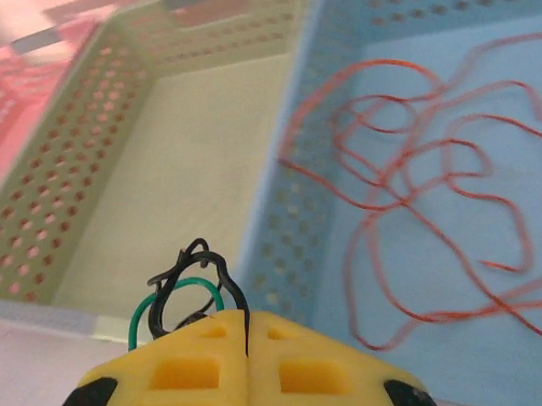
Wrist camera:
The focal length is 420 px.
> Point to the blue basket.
[302, 205]
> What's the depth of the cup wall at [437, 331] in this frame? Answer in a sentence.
I'd need a view that shows the cup wall, and this one doesn't.
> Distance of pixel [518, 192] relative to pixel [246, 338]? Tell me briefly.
About 21.0 centimetres apart.
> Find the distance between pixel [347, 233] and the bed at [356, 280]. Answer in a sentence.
I don't see a bed.
